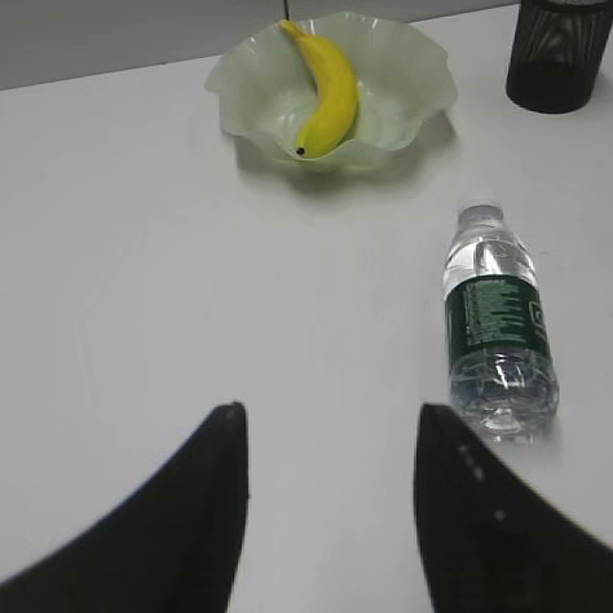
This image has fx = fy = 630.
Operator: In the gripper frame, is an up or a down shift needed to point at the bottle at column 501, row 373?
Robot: It's down.
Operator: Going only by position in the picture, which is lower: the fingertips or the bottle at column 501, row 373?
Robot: In the picture, the fingertips appear lower than the bottle at column 501, row 373.
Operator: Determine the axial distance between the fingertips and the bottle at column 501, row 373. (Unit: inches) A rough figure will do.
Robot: 8 inches from the fingertips.
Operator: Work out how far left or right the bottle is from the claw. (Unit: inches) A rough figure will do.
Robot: 4 inches to the right or so.
